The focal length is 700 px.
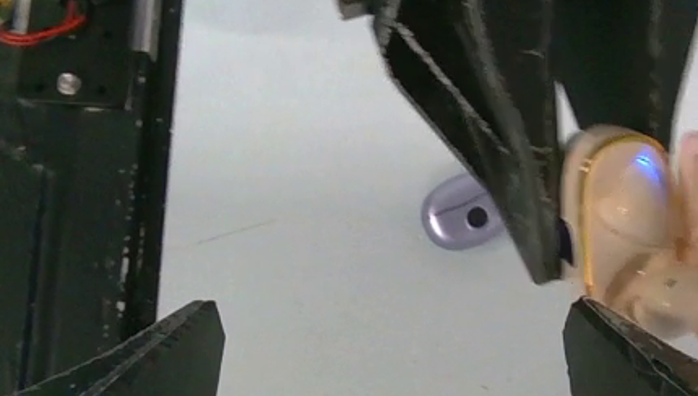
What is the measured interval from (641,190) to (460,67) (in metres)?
0.06

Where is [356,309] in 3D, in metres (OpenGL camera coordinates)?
(0.006, -0.075, -0.468)

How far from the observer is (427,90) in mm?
190

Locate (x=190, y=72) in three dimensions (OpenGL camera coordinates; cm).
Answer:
(-10.9, 8.7, -50.0)

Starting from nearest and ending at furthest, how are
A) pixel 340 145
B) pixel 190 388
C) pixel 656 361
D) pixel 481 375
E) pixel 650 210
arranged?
pixel 656 361 < pixel 190 388 < pixel 650 210 < pixel 481 375 < pixel 340 145

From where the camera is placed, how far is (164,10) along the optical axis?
1.675ft

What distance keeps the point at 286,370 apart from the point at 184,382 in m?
0.35

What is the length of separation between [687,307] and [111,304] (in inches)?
15.45

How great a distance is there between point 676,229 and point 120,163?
1.318ft

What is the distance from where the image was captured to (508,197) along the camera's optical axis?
180mm

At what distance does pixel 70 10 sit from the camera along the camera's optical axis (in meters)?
0.49

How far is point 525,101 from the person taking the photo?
0.15 meters

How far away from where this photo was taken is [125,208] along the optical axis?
1.563 feet

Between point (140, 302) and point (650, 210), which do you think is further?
point (140, 302)

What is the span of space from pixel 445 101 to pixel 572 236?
49 millimetres

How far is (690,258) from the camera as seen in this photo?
5.97 inches

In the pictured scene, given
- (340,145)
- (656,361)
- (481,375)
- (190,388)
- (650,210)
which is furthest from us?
(340,145)

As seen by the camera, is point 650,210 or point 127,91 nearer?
point 650,210

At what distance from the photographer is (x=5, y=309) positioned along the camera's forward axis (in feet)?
1.51

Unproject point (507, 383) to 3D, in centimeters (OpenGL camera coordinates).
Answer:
(10.7, -12.5, -46.0)

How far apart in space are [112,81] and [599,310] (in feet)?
1.40

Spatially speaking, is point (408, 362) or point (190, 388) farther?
point (408, 362)

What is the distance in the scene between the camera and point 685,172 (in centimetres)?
15.0
